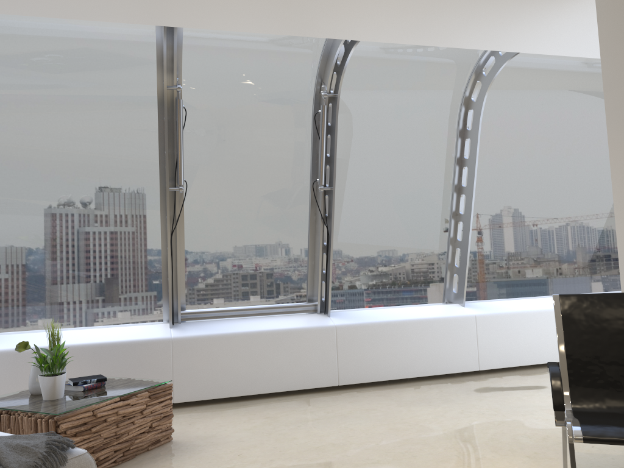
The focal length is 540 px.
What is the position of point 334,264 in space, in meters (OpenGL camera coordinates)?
(0.24, -0.32, -5.69)

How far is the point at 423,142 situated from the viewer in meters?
5.68

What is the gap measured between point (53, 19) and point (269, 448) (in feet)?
11.8

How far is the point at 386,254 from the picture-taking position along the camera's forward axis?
229 inches

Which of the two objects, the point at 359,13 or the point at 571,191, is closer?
the point at 359,13

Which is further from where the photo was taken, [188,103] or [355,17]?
[188,103]

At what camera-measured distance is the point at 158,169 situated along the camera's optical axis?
5.01 meters

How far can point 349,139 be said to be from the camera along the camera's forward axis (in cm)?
545

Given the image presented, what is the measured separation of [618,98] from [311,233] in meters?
2.98

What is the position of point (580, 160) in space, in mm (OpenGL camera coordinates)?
(3108, 850, -6258)

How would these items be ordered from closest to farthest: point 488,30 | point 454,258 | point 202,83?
point 488,30 → point 202,83 → point 454,258

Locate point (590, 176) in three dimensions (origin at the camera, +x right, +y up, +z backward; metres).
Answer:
(3.27, 0.68, -6.35)

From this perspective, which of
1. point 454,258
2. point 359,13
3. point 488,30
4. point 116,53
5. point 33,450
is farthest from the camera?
point 454,258

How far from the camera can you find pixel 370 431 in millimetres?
3839

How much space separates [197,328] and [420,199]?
105 inches

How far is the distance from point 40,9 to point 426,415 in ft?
12.9

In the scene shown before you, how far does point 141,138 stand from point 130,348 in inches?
74.1

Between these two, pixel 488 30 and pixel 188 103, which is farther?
pixel 188 103

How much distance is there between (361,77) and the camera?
17.2 feet

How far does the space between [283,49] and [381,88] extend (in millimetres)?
1104

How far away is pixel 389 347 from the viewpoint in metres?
5.36

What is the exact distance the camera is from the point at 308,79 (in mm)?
5127

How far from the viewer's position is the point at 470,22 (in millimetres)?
3931
